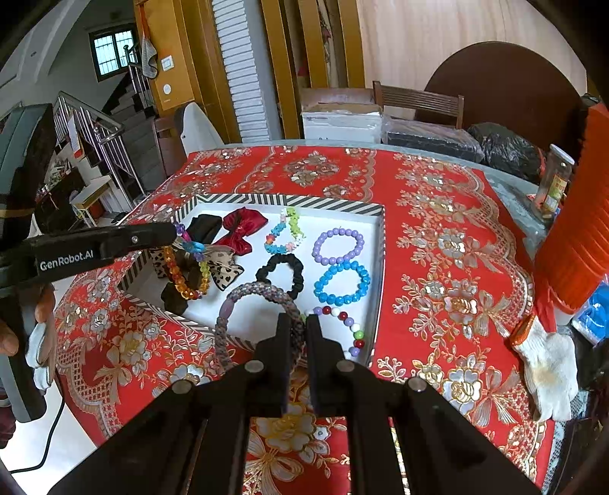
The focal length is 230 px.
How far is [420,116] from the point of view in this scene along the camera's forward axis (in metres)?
0.860

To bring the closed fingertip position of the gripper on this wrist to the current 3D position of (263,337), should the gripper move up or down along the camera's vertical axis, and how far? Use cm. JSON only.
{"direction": "down", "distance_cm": 4.4}

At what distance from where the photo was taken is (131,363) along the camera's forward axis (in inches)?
8.60

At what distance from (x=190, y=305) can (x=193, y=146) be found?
1.124 metres

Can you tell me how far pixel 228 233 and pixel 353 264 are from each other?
179 millimetres

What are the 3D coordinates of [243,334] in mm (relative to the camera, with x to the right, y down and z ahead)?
(-54, 80, 237)

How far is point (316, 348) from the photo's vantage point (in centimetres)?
9.0

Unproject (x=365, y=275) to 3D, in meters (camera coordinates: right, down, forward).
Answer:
(0.083, 0.017, 0.262)

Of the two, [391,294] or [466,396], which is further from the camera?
[391,294]

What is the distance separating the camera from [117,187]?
6.216 ft

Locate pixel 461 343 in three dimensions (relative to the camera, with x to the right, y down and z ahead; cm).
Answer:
(18.0, 8.9, 19.0)

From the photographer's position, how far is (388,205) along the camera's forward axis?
365 mm

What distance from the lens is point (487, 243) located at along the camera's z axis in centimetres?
27.5

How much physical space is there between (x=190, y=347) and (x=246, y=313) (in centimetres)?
7.8

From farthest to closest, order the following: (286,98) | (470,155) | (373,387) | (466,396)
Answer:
(286,98), (470,155), (466,396), (373,387)

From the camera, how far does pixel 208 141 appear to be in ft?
3.502

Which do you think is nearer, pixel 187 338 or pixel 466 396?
pixel 466 396

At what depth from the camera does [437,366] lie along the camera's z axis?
0.182m

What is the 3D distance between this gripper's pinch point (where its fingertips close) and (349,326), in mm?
117

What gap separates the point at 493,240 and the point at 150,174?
291.3cm

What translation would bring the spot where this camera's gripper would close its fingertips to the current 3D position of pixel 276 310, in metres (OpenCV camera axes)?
(-0.020, 0.019, 0.123)

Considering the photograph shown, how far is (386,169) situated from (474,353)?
15.96 inches

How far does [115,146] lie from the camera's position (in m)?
1.568

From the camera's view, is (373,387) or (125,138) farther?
(125,138)

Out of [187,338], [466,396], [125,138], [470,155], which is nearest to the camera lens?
[466,396]

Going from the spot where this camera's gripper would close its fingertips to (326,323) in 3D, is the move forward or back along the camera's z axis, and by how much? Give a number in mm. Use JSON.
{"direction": "forward", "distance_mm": 105}

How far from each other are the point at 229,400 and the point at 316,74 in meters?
1.178
